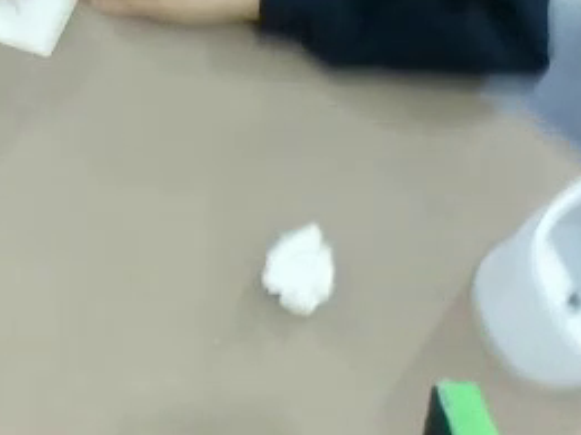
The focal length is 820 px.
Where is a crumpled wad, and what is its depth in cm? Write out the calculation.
Pixel: (300, 268)
Edge pixels: (298, 228), (298, 315)
Apparent size = 315 - 228 = 87 px
Physical size: about 6.5 cm
Distance from the camera = focal length * physical size / apparent size = 820 * 6.5 / 87 = 61.3 cm
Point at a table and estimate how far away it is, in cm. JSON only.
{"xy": [1, 219], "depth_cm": 62.8}
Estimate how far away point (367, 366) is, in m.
0.613
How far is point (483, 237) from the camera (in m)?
0.651
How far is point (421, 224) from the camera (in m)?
0.650
